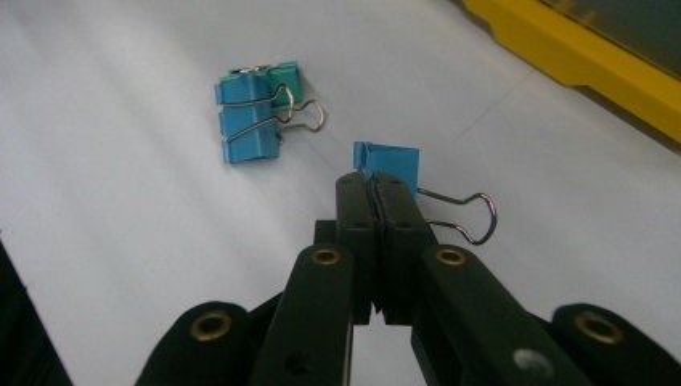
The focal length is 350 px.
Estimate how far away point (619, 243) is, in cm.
16.5
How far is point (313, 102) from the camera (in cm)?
20.1
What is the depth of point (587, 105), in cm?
19.5
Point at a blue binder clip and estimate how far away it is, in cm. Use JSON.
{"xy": [259, 89], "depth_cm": 17.6}
